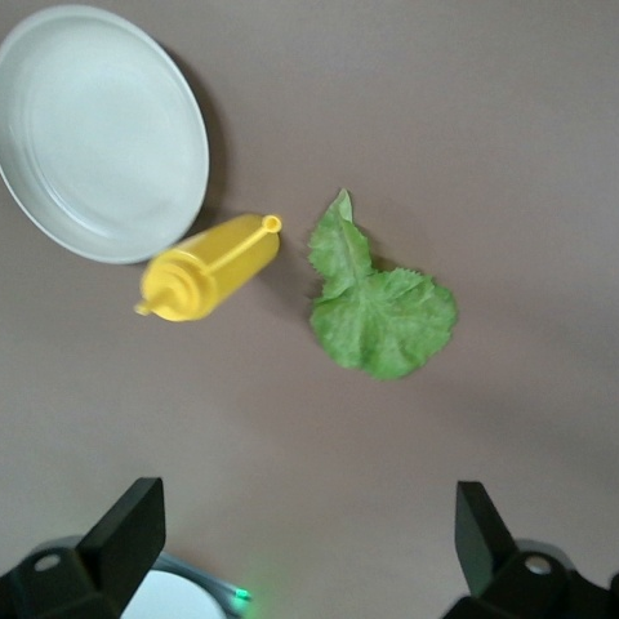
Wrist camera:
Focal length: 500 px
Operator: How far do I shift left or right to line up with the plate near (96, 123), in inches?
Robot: left: 7.9 inches
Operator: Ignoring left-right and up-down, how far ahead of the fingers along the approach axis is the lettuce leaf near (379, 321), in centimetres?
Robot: roughly 26.8 centimetres
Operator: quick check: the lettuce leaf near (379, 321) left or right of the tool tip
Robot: right
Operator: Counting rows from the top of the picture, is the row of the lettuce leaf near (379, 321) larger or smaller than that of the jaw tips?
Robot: smaller
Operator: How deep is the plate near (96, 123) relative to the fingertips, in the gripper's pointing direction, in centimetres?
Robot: roughly 28.3 centimetres
